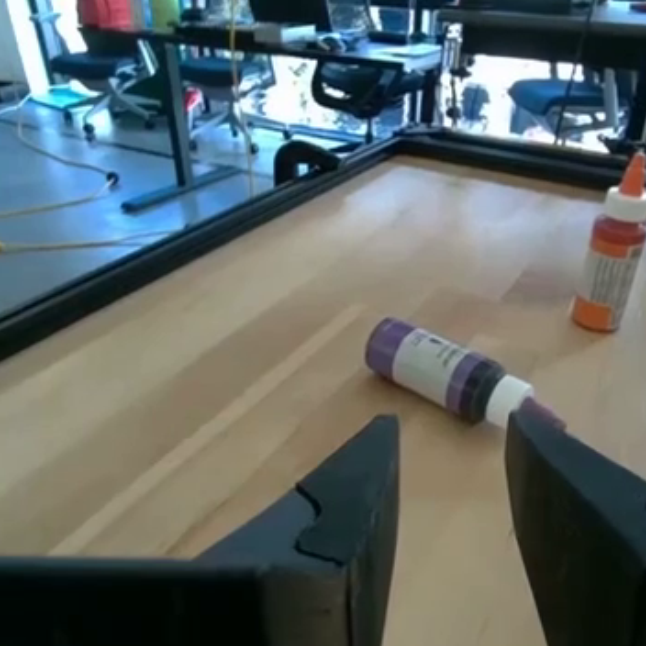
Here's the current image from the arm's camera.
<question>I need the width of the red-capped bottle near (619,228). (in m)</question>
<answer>0.034</answer>
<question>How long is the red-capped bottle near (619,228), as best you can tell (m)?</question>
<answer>0.118</answer>
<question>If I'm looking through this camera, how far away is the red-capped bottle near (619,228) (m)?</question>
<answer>0.381</answer>
